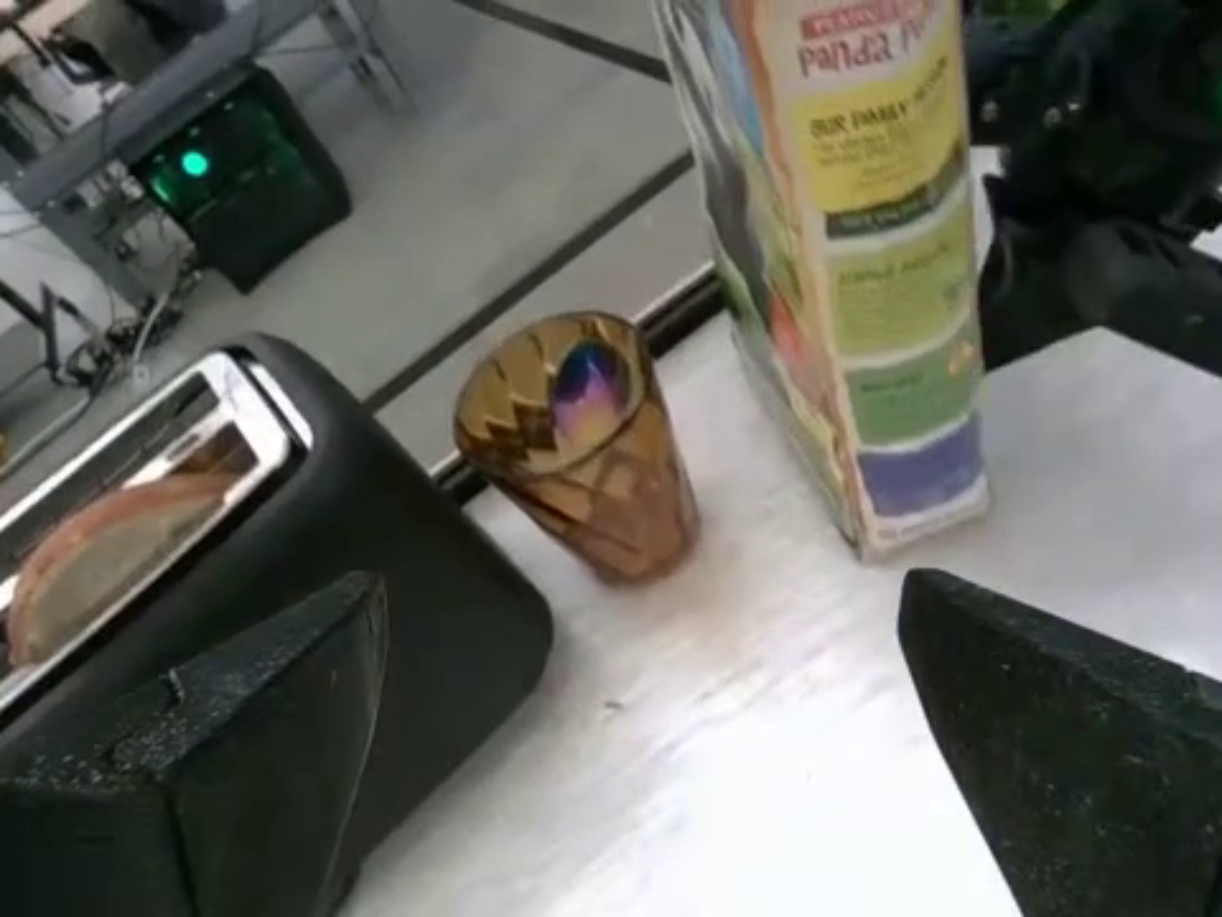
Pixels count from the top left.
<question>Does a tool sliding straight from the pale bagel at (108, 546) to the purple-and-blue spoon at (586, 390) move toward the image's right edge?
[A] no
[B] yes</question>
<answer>[B]</answer>
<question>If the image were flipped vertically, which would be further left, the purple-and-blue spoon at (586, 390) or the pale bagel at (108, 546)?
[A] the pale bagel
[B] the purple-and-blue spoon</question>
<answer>[A]</answer>
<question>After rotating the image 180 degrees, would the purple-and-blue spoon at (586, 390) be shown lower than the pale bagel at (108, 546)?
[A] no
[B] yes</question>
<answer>[B]</answer>
